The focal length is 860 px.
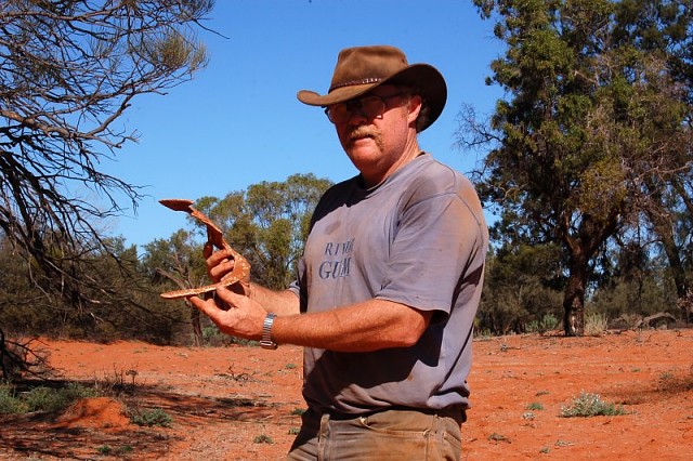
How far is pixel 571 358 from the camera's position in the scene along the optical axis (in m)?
17.3

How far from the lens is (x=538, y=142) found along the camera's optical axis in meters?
23.0

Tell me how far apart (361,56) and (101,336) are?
22555 mm

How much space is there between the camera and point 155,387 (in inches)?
503

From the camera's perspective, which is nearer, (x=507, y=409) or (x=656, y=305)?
(x=507, y=409)

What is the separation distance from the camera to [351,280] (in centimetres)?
259

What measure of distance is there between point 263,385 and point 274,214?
62.6 ft

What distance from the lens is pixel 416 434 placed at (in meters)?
2.46

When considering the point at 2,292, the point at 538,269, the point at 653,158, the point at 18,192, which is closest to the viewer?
the point at 18,192

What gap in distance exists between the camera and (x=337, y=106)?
9.02 ft

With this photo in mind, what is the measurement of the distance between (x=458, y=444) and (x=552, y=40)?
21598 mm

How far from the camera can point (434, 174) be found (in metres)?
2.57

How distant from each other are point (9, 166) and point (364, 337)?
7433mm

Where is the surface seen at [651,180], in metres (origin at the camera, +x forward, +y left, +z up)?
(22.83, -8.12, 1.34)

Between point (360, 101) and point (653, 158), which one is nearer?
point (360, 101)

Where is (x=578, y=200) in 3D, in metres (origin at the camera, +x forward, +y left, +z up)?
(22.16, -6.01, 0.77)

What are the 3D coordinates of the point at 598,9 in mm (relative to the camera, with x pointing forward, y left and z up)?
(23906, -7027, 6181)

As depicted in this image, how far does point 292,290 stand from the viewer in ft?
10.2

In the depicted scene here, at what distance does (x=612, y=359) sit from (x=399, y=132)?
14907 millimetres

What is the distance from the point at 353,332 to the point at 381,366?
0.59 ft

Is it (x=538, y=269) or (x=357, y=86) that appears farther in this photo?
(x=538, y=269)

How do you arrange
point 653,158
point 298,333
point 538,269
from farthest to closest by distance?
point 538,269, point 653,158, point 298,333

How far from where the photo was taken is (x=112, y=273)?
10758 mm
